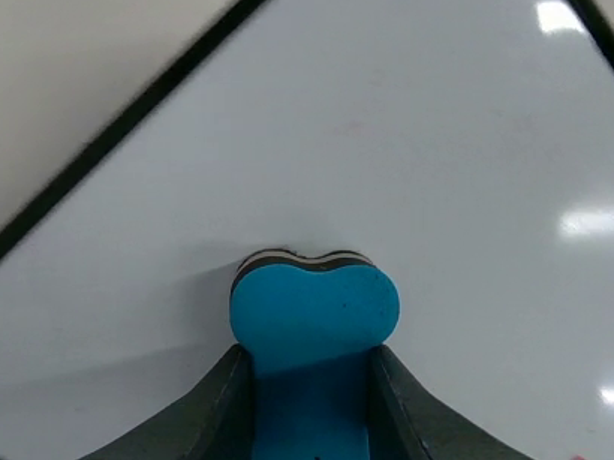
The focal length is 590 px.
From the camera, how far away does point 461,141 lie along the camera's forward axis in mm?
148

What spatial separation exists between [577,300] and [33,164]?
0.184m

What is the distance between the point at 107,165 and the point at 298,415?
76 mm

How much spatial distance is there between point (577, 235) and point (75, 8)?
0.687ft

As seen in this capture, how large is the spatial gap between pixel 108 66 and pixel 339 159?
0.456 feet

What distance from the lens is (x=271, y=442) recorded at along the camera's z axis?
137mm

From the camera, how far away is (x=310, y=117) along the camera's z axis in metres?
0.145

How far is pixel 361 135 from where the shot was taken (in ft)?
0.481

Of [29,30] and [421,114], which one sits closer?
[421,114]

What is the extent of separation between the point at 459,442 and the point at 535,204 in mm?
87

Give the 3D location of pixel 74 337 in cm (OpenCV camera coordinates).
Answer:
(-5.9, 2.8, 14.9)

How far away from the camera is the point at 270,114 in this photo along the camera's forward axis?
145mm

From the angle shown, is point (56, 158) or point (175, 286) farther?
point (56, 158)

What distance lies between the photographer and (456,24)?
14.4 centimetres

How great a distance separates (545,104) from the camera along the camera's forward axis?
14.8cm

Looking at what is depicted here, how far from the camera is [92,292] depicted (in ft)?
0.484

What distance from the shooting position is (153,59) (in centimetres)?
25.6

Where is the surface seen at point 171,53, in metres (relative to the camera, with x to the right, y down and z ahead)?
(-0.058, -0.075, 0.262)

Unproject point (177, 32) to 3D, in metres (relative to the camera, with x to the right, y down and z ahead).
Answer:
(-0.057, -0.086, 0.267)

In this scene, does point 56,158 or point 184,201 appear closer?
point 184,201

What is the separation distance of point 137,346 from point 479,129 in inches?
4.04
